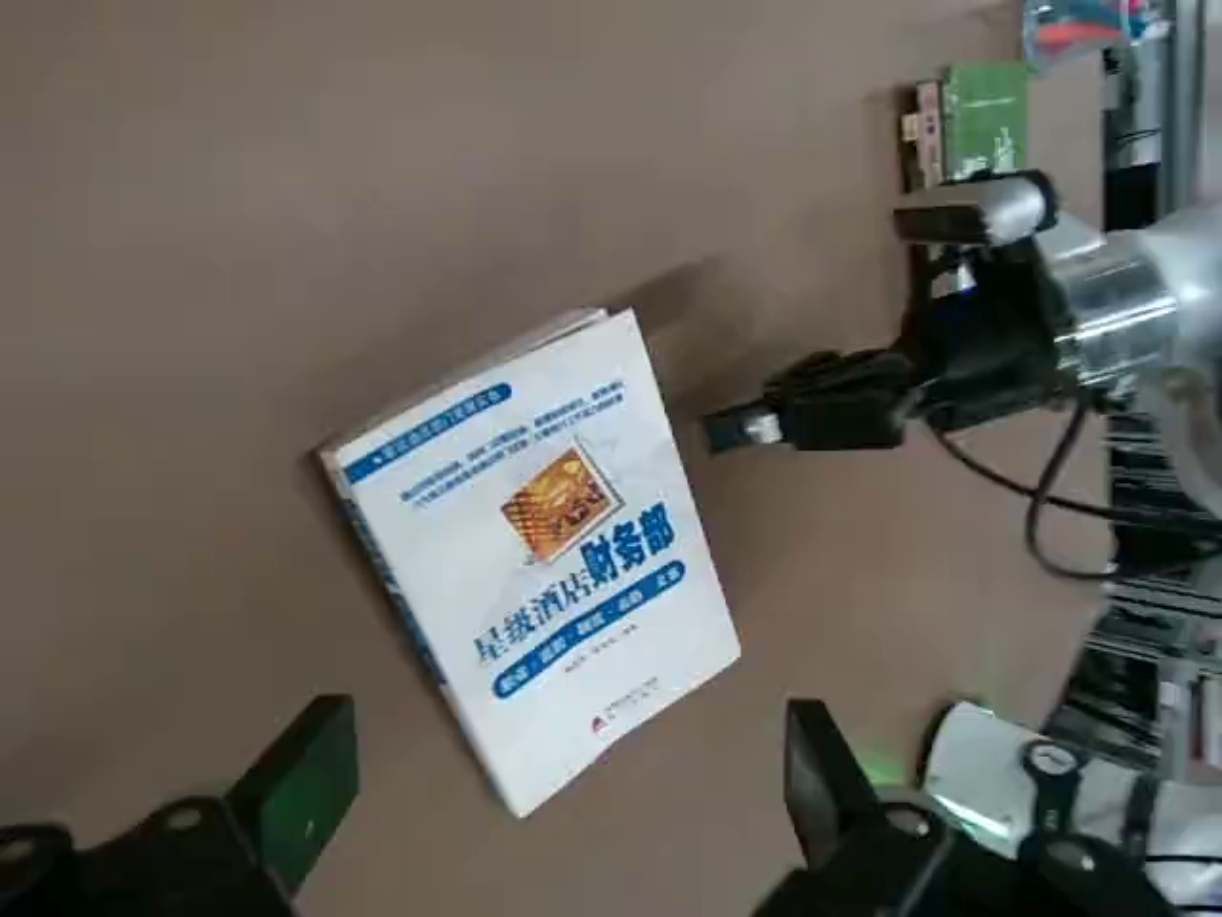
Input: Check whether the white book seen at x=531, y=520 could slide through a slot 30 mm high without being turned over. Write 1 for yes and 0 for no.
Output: 0
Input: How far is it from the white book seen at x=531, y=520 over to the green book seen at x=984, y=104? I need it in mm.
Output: 617
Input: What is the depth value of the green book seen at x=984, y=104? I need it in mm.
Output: 690
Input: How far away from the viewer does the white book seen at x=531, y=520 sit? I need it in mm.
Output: 388
